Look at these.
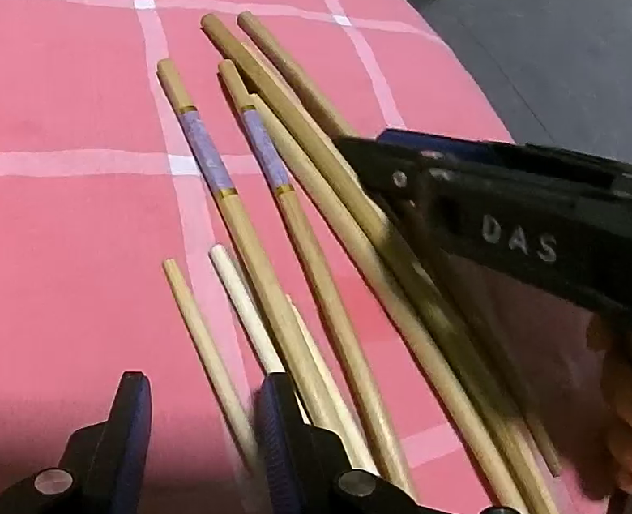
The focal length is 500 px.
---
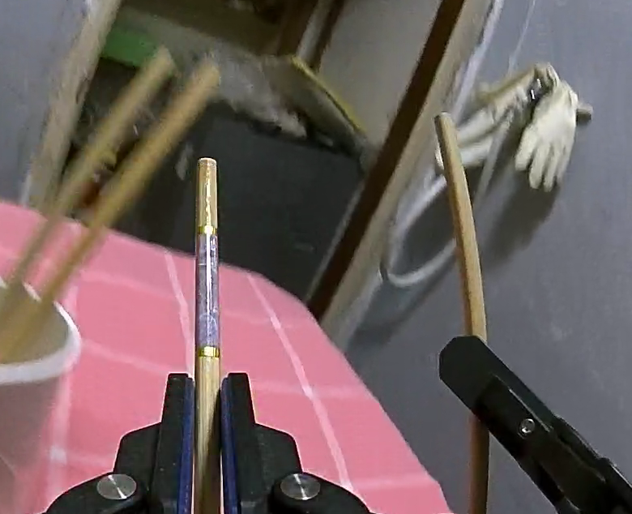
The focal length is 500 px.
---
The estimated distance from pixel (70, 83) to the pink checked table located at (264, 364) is 23.5 inches.
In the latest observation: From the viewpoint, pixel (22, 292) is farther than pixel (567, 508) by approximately 2.1 inches.
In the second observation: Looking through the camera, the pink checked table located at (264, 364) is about 17.3 inches away.
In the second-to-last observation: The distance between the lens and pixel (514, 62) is 30.2 inches.
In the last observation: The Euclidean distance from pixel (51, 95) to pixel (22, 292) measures 28.0 inches.
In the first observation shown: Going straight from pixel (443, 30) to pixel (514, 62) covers 7.5 inches.
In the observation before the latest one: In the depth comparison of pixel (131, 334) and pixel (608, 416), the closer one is pixel (131, 334).
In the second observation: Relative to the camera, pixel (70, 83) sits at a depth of 28.4 inches.
